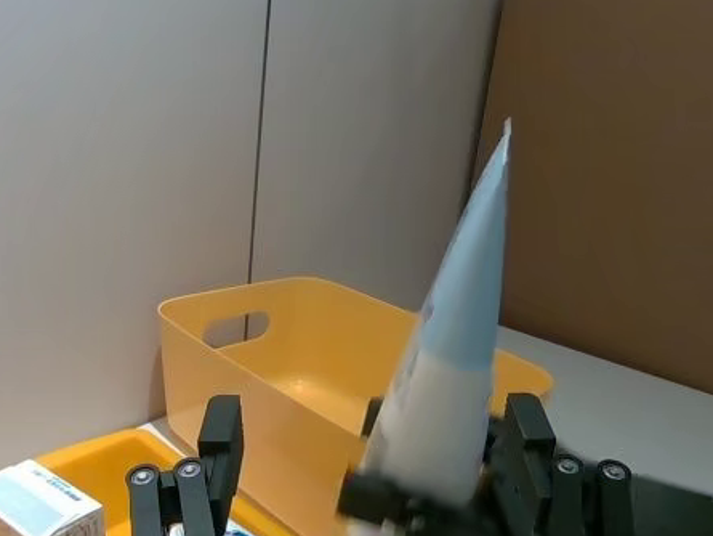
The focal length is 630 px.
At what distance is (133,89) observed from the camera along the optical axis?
1.573ft

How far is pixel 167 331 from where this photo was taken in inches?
20.18

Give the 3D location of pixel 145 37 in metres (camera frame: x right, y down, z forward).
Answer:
(-0.158, -0.171, 0.476)

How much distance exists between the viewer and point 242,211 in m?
0.609

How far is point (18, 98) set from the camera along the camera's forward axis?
0.411 metres

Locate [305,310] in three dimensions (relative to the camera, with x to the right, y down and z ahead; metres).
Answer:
(-0.055, 0.046, 0.672)

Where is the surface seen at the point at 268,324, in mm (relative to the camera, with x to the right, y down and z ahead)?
(-94, 61, 671)

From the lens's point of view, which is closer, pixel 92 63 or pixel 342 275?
pixel 92 63

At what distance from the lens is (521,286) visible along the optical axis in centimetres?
92.0

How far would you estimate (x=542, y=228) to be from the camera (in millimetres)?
888

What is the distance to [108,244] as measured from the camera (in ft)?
1.628

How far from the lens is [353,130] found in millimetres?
716

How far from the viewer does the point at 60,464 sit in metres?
0.388

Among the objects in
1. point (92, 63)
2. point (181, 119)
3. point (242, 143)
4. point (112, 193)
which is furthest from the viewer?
point (242, 143)

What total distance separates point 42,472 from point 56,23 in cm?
28.8

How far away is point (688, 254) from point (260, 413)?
599 millimetres

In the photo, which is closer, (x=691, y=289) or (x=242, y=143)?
(x=242, y=143)

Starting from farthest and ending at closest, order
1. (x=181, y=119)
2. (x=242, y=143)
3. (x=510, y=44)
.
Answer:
(x=510, y=44)
(x=242, y=143)
(x=181, y=119)

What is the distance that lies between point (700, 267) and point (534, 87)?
31.6 centimetres

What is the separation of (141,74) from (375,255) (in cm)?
41.6

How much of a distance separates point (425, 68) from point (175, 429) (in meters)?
0.524

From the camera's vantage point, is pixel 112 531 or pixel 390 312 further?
pixel 390 312

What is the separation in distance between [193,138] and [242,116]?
60 mm
